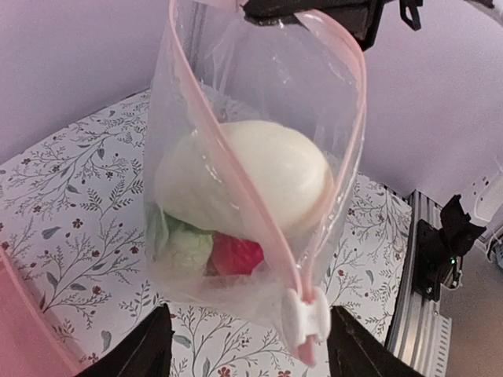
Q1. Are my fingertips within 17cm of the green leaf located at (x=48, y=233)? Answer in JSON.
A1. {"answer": false}

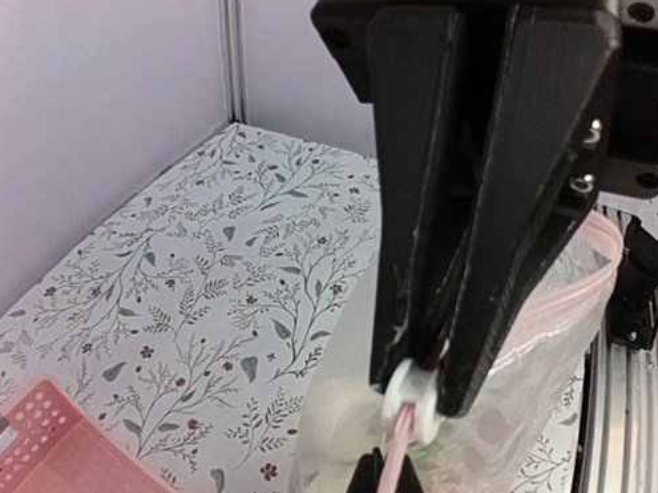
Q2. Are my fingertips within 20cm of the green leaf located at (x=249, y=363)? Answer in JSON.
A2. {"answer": false}

